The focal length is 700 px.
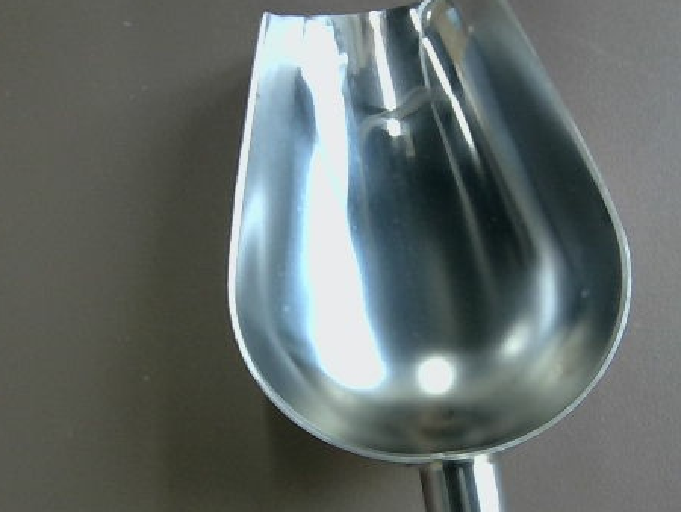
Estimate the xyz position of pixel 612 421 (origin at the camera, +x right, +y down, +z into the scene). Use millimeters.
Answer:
(78, 47, 195)

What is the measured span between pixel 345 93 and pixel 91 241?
0.306 ft

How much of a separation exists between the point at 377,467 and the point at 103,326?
95 mm

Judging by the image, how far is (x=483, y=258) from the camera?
18.5 centimetres

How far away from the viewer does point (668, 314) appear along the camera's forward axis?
20.0 cm

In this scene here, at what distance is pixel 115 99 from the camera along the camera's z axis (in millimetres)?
236

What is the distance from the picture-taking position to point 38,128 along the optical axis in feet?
0.776

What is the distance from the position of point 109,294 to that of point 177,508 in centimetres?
6.9

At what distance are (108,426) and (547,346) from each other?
0.132 metres

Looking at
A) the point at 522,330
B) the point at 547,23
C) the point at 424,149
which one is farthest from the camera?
the point at 547,23

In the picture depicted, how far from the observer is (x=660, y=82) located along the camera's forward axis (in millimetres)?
215

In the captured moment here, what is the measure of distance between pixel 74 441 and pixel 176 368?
3.7cm

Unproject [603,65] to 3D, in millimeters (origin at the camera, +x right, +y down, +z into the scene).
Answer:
(82, -59, 219)

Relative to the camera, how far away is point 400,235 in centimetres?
19.4

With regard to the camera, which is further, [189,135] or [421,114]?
[189,135]

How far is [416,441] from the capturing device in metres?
0.163

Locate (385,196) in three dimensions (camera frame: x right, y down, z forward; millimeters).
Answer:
(13, -17, 198)

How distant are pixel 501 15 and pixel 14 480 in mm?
203

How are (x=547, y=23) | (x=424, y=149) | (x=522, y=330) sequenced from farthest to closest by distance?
(x=547, y=23)
(x=424, y=149)
(x=522, y=330)

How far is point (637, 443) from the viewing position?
0.193 m

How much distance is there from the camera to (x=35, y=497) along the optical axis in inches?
8.27

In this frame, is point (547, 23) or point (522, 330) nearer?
point (522, 330)
